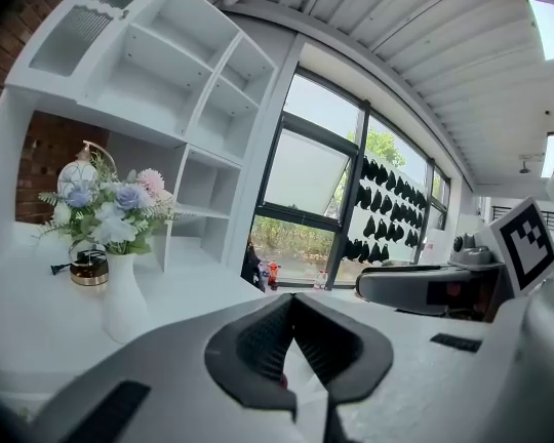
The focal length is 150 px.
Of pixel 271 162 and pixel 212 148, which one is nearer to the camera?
pixel 212 148

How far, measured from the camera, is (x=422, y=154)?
1848 millimetres

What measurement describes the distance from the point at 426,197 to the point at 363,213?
1.63 meters

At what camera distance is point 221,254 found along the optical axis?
757mm

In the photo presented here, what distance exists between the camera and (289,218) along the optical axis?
1.36 metres

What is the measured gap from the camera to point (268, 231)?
4.645 ft

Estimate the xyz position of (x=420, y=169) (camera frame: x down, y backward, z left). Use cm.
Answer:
(-87.4, -191.9, -239.2)

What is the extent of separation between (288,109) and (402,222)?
6.940 ft

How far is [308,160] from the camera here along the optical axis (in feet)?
4.67

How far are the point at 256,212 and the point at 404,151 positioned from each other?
2341mm

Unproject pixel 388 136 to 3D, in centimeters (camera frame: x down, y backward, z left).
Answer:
(-116.5, -164.8, -150.3)

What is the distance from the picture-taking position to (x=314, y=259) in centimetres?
159.8

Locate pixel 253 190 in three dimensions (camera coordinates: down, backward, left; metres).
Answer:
(-0.207, -1.014, 0.154)

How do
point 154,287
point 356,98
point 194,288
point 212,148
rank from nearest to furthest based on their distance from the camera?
1. point 154,287
2. point 194,288
3. point 212,148
4. point 356,98

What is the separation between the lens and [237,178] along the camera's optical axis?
729 millimetres

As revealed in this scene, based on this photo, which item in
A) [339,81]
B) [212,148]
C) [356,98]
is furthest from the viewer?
[356,98]

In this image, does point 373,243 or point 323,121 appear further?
point 373,243

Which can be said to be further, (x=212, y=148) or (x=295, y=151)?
(x=295, y=151)

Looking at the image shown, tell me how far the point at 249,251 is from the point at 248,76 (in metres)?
1.26

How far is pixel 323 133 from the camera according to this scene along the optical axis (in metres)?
1.33

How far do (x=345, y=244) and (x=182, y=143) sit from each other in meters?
1.57

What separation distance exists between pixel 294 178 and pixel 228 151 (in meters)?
0.75

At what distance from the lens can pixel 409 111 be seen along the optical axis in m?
1.28
